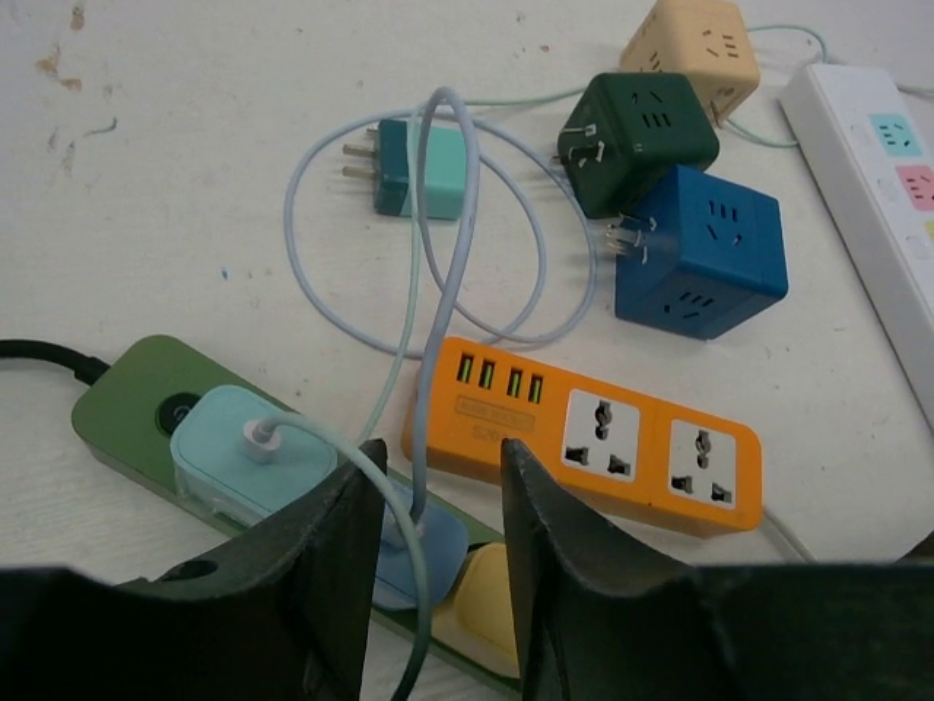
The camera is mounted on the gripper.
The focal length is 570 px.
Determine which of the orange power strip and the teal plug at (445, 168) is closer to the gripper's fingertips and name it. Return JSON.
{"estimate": "orange power strip"}

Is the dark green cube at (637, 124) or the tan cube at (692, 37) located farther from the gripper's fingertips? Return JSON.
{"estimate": "tan cube"}

